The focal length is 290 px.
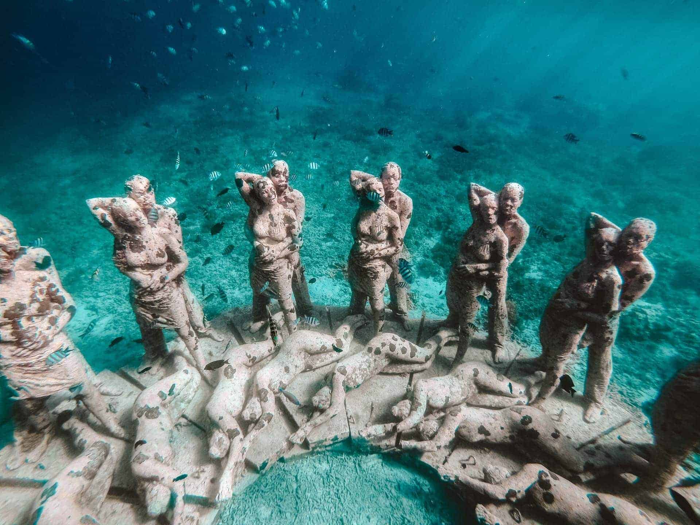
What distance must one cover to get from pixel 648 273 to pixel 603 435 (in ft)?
7.73

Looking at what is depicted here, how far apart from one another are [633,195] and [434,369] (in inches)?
694

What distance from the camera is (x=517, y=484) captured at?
319 cm

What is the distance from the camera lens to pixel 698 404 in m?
2.68

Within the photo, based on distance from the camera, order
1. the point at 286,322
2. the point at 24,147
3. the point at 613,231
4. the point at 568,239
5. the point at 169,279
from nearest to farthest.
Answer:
the point at 613,231
the point at 169,279
the point at 286,322
the point at 568,239
the point at 24,147

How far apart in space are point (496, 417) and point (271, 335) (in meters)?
3.27

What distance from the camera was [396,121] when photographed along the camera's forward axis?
21.4m

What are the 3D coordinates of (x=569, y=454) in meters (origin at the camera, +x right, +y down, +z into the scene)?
(2.64, 2.31, 3.53)

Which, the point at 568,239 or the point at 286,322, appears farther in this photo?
the point at 568,239

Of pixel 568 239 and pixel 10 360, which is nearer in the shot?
pixel 10 360

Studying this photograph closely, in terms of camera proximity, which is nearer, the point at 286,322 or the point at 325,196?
the point at 286,322

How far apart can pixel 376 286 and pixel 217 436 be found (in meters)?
3.09

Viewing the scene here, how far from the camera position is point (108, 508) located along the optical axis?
3.46m

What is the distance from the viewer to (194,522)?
3.28 meters

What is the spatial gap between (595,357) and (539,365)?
0.86m

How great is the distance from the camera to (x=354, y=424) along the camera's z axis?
412 cm

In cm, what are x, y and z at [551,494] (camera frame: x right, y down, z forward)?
(212, 244, 308)

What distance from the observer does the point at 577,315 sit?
3.90m

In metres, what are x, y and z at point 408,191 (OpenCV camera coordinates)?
(2.54, -3.11, 12.80)

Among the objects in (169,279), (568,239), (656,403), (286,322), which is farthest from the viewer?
(568,239)

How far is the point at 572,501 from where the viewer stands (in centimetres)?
299

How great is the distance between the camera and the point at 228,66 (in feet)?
130

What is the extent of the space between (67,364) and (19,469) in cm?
156
